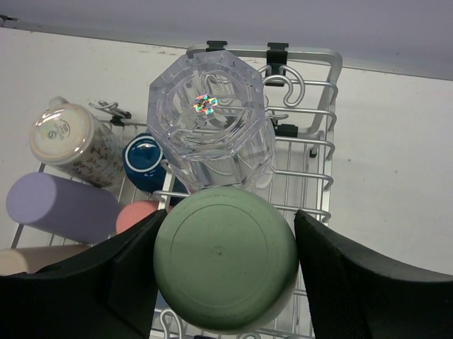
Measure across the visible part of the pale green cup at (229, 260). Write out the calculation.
Physical size: about 5.7 cm
Edges: (153, 260), (297, 260)
Apparent size = 297 - 153 = 144 px
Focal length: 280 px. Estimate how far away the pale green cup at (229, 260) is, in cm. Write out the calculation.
Distance from the camera = focal length * physical size / apparent size = 280 * 5.7 / 144 = 11.1 cm
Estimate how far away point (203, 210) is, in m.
0.11
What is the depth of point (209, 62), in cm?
15.3
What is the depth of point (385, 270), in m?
0.07
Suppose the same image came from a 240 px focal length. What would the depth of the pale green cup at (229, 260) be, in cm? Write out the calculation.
Distance from the camera = focal length * physical size / apparent size = 240 * 5.7 / 144 = 9.5 cm
